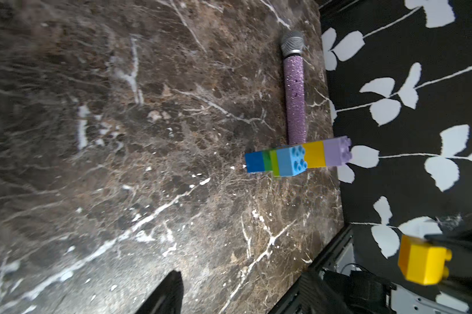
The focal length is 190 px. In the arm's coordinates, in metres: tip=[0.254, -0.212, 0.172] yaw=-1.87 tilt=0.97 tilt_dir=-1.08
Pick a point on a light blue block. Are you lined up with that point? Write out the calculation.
Light blue block: pixel (296, 158)
Spot straight below the gripper: (130, 236)
Offset right in the picture ≈ 0.138 m
Offset up in the picture ≈ 0.080 m
Picture right, in the arm's axes = (cos(yaw), sin(yaw)) = (cos(-1.87), sin(-1.87)) = (-0.295, -0.956)
Picture up, in the arm's axes = (-sin(yaw), cos(yaw)) = (0.956, -0.295)
Move = offset right × picture right + offset up × picture up = 0.138 × (-0.295, -0.956) + 0.080 × (0.956, -0.295) = (0.036, -0.156) m
Goal = tip + move = (0.254, -0.212) + (0.036, -0.156) = (0.290, -0.368) m
Distance to move = √(0.036² + (-0.156)²) = 0.160 m
Lined up (within 0.02 m)? 0.160 ≥ 0.02, so no
